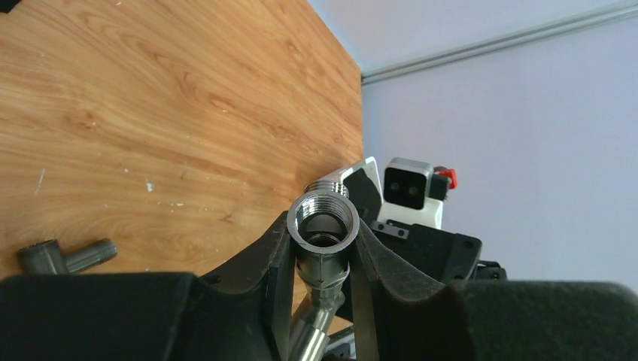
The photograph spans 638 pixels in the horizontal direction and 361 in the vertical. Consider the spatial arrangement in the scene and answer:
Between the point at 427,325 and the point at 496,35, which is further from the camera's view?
the point at 496,35

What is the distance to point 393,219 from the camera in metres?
0.320

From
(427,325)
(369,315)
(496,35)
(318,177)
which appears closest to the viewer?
(427,325)

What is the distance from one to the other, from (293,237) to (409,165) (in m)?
0.211

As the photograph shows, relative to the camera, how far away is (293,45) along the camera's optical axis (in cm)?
64.0

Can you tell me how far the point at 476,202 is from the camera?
0.827m

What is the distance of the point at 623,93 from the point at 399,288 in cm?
96.0

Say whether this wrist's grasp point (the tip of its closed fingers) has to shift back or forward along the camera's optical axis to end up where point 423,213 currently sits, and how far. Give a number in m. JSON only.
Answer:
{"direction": "forward", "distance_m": 0.159}

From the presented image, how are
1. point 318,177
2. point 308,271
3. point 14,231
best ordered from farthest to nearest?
point 318,177
point 14,231
point 308,271

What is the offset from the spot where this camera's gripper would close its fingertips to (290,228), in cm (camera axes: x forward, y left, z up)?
(-2.9, 1.2, 0.2)

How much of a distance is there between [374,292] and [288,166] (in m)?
0.516

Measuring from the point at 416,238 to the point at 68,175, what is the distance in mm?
305

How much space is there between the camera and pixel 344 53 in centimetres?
87.4

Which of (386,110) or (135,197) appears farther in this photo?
(386,110)

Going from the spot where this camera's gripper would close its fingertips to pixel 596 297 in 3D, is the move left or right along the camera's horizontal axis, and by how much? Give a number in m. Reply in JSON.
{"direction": "right", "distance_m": 0.029}

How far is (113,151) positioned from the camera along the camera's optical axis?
31.2cm

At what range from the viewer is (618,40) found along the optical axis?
2.470 feet

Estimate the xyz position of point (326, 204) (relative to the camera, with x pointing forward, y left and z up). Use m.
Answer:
(0.137, -0.001, -0.009)

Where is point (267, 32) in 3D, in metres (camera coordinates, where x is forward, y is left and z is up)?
(0.563, 0.100, 0.263)

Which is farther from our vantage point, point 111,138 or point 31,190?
point 111,138

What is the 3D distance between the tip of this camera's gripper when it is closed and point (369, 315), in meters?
0.072

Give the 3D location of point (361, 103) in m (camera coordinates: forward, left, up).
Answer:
(0.956, -0.108, 0.236)

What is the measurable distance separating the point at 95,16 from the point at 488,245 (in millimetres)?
852

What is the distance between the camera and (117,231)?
0.307 metres

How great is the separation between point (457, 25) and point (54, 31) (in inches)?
32.82

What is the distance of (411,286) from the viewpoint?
74 millimetres

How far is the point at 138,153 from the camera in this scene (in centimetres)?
33.5
